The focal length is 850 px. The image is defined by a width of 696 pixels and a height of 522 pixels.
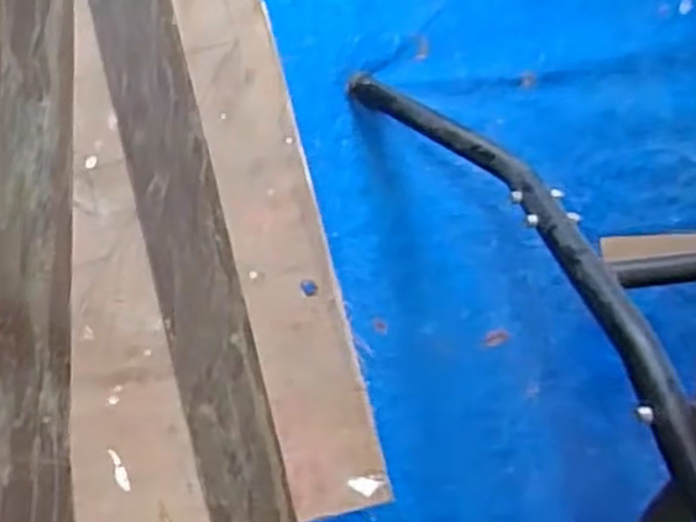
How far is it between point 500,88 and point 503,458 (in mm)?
453

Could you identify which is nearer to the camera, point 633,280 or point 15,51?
point 15,51

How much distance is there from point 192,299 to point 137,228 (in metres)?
0.050

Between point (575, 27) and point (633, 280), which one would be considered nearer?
point (633, 280)

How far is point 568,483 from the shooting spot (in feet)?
3.693

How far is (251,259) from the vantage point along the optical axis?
47.3cm

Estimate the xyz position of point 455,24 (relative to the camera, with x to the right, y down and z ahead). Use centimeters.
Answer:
(13.4, -30.3, 110.2)

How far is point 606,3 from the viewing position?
1125 millimetres

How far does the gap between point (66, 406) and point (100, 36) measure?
0.210m

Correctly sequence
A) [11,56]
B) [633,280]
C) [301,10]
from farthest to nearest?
[301,10], [633,280], [11,56]

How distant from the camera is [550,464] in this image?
112.3 cm

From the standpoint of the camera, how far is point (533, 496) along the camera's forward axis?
1119 mm

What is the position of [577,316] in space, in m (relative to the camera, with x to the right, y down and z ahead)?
(0.269, 0.062, 1.111)

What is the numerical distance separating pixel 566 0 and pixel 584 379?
469 mm

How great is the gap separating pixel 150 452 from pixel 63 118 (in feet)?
0.631

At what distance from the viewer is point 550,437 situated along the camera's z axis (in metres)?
1.123

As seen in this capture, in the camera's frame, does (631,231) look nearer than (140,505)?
No

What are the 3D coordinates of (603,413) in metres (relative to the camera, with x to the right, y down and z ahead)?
(0.297, 0.178, 1.121)

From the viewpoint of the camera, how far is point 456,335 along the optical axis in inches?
43.14

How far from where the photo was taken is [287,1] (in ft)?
3.456

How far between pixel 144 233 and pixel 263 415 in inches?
4.70

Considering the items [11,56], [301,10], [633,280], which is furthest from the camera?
[301,10]

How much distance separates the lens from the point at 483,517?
1.103m
